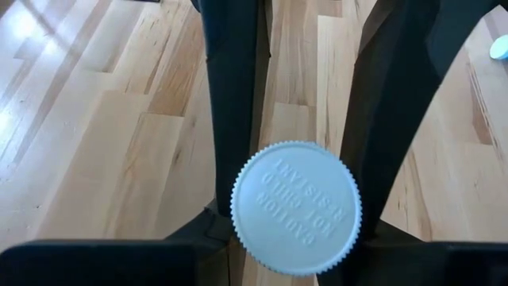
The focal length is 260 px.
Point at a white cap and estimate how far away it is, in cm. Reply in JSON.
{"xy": [297, 206], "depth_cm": 5.9}
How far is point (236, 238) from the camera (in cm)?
6.2
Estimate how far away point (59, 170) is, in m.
0.227
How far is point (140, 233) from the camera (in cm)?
20.7
